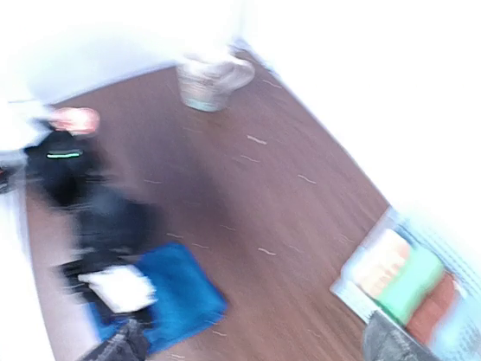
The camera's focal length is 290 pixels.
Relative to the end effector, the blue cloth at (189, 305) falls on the left.
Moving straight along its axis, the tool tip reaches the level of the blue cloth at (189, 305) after 243 mm.
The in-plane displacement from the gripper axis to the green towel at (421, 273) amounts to 284 mm right and 222 mm down.
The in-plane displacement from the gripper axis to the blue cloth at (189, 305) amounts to 98 mm left and 251 mm down.
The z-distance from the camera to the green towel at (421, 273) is 422 mm.
